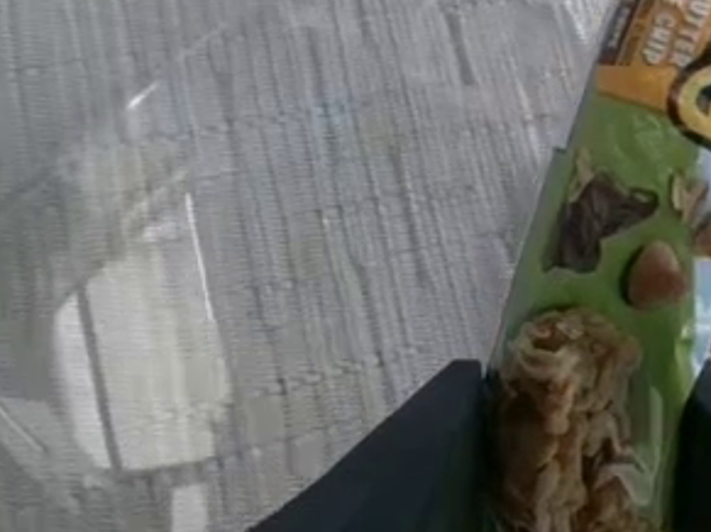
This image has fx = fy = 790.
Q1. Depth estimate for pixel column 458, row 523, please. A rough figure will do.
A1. 3 inches.

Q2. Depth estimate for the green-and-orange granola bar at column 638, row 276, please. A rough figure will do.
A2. 3 inches.

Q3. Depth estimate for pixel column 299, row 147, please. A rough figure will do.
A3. 7 inches.

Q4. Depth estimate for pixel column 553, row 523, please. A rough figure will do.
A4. 3 inches.

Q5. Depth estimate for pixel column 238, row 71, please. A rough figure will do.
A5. 7 inches.

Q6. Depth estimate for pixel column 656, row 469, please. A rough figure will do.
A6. 3 inches.

